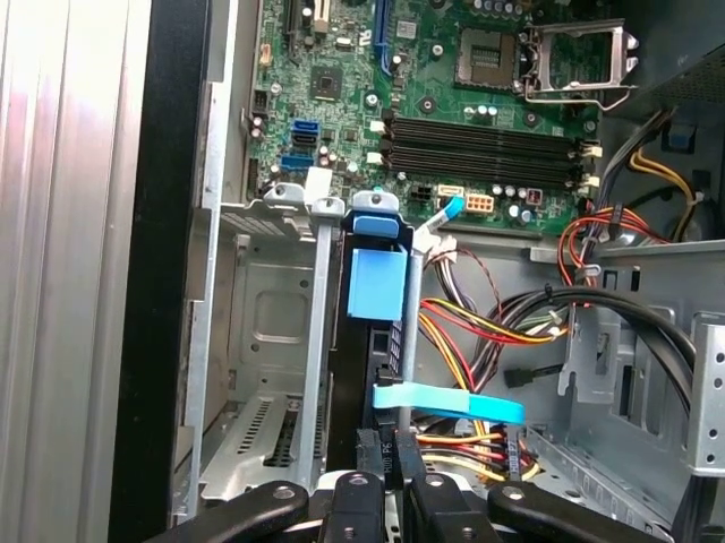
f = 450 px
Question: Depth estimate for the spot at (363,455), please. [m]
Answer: about 0.139 metres

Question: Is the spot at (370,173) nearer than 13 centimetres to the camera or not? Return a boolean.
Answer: false

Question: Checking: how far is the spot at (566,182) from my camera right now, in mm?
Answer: about 315 millimetres

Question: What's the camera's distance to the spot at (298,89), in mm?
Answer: about 305 millimetres

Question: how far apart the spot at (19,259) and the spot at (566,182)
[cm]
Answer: about 39.0 centimetres

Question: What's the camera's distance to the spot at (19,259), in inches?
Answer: about 12.3 inches

